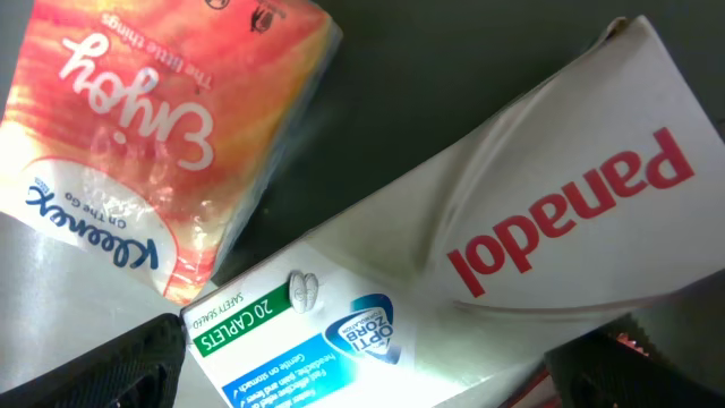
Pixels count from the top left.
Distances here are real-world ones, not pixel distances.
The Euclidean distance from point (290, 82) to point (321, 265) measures 39 millimeters.
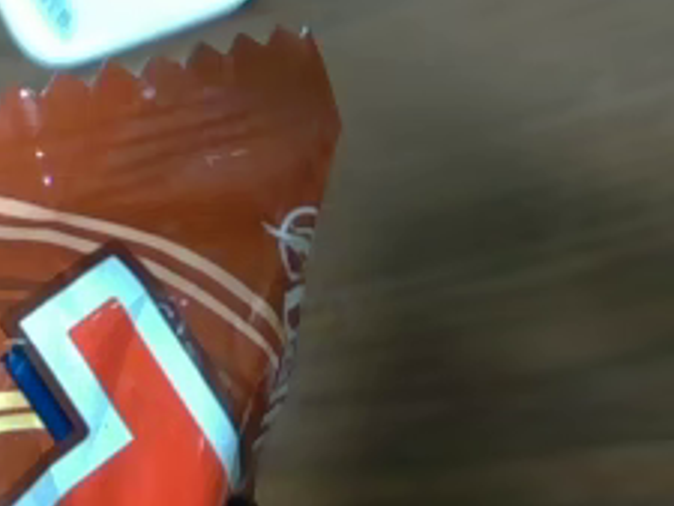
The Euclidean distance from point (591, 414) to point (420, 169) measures 80 millimeters.
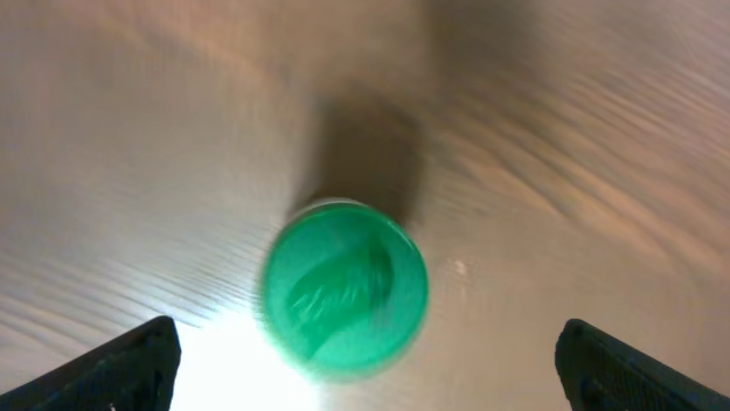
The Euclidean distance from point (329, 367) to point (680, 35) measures 282 millimeters.
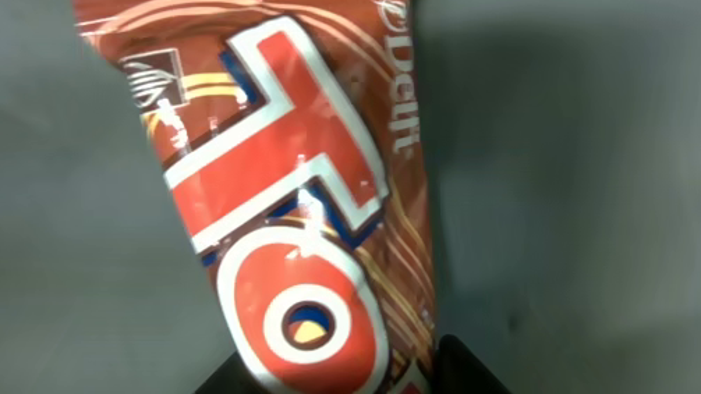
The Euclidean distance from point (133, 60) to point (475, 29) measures 59 millimeters.
